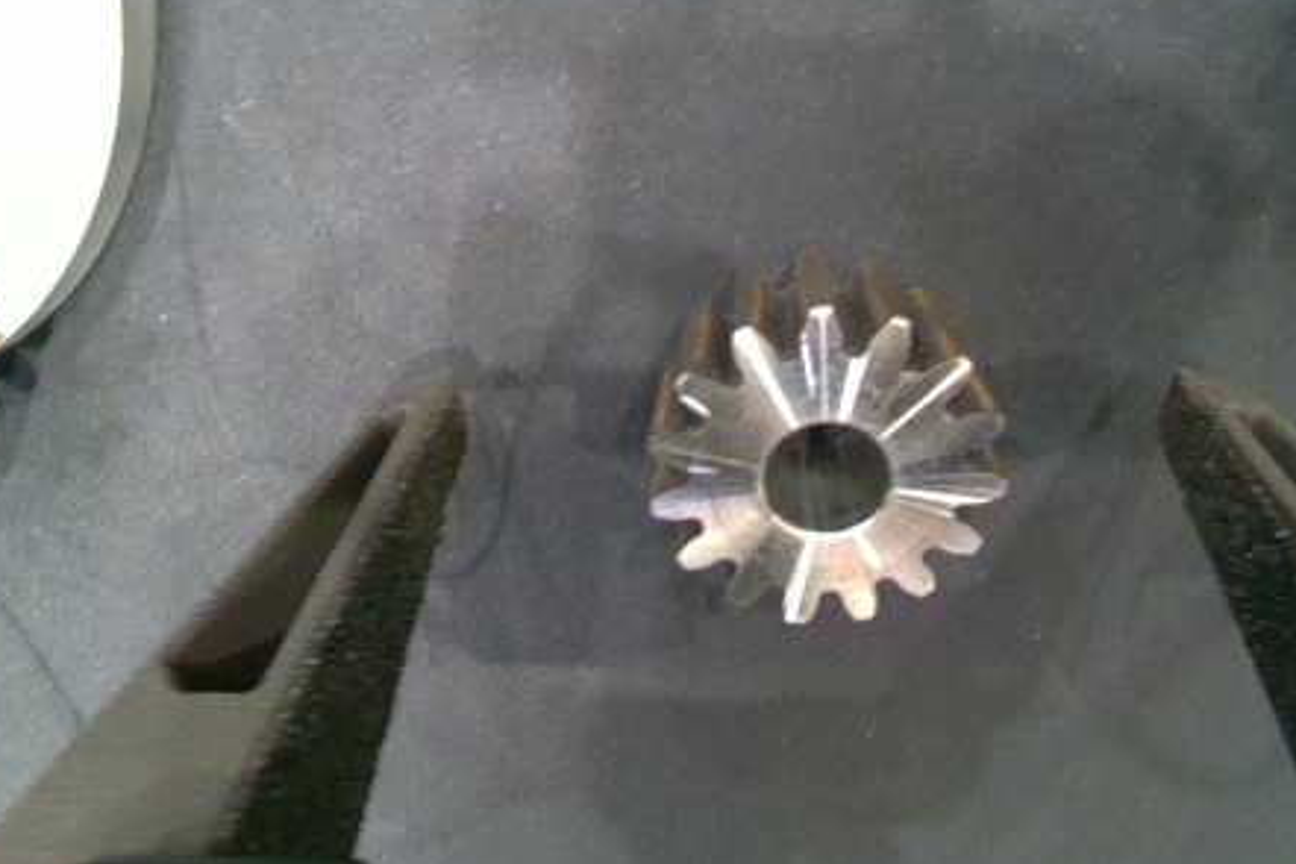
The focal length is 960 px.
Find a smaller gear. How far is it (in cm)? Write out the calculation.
Pixel: (765, 483)
Opposite edges: (675, 522), (971, 366)
Apparent size = sqrt((971 - 675)^2 + (522 - 366)^2) = 335 px
Actual size ≈ 3.8 cm
Depth = focal length * actual size / apparent size = 960 * 3.8 / 335 = 10.9 cm
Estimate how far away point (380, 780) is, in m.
0.170
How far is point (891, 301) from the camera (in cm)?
11.4
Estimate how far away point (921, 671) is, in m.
0.157
